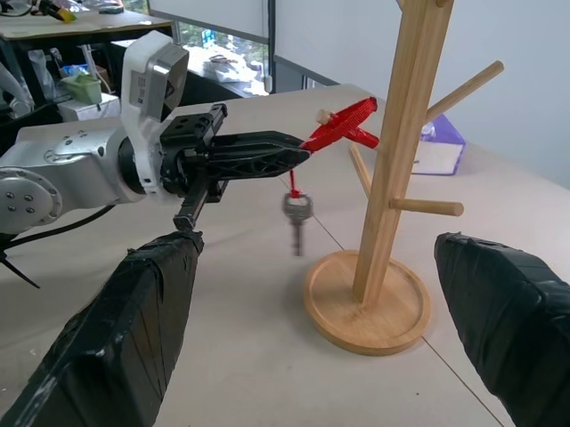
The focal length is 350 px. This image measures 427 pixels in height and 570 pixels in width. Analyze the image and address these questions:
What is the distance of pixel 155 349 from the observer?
0.230 feet

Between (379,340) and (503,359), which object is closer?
(503,359)

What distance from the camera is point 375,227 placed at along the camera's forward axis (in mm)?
283

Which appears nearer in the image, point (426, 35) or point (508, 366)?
point (508, 366)

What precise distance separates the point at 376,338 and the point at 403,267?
0.10m

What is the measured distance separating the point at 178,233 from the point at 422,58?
191mm

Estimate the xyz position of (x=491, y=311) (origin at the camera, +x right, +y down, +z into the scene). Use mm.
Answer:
(45, 21, 74)

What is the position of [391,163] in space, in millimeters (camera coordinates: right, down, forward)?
(80, -36, 251)

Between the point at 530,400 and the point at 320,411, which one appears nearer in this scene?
the point at 530,400

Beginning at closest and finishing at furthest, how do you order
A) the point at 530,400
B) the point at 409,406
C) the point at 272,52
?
the point at 530,400 → the point at 409,406 → the point at 272,52

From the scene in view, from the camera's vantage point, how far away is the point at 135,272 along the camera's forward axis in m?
0.07

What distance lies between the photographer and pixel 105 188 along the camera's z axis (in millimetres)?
272

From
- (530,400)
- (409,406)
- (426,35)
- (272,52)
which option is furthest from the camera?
(272,52)

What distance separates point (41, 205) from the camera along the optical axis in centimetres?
26.3

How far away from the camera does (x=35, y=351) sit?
308mm

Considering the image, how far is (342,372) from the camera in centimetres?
29.9

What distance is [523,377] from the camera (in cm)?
6.6

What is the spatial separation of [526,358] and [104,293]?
80 mm

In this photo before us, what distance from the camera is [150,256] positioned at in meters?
0.08

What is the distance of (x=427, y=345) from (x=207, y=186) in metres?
0.24

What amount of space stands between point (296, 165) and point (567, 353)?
219mm

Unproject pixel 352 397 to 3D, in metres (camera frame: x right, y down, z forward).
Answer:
(0.058, 0.149, 0.282)

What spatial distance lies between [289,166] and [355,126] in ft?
0.18
